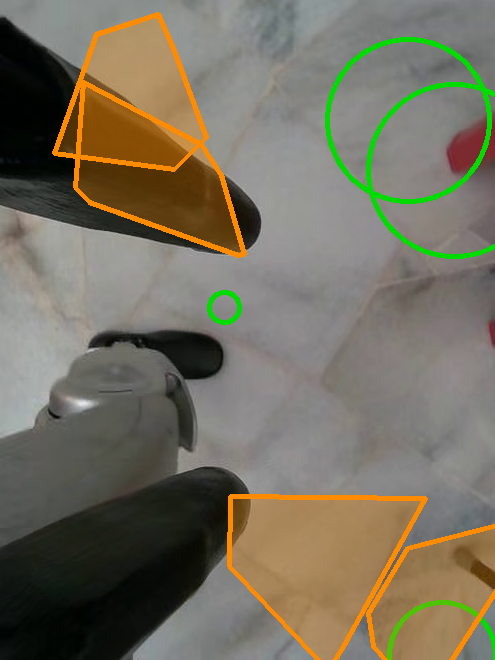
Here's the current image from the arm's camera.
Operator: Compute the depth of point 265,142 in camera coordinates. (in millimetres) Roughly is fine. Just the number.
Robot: 633
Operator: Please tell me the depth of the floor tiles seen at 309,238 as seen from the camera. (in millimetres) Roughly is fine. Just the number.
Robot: 633
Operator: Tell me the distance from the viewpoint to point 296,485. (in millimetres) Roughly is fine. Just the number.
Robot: 636
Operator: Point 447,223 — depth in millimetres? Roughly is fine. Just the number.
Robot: 631
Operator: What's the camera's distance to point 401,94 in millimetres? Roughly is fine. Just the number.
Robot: 634
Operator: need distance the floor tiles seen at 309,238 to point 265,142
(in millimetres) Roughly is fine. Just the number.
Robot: 161
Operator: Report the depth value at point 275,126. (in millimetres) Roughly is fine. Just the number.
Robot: 633
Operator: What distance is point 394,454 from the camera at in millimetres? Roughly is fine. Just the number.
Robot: 634
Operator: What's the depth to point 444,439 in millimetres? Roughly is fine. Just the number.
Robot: 634
